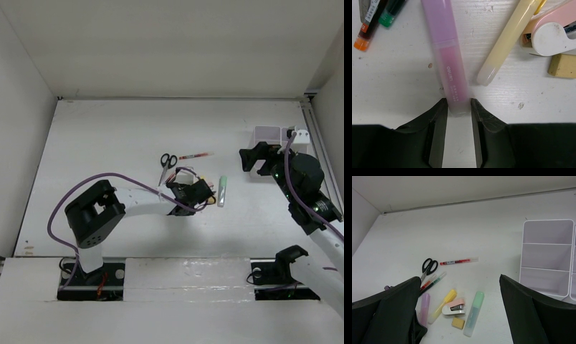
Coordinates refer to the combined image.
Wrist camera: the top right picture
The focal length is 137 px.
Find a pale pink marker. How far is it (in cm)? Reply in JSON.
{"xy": [446, 52], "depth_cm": 12.2}
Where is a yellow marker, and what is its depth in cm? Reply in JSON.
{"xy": [509, 38], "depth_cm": 11.7}
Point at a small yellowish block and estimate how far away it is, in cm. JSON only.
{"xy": [562, 68], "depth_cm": 12.8}
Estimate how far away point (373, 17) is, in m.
0.119
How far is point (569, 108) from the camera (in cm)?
15.5
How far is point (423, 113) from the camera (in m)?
0.098
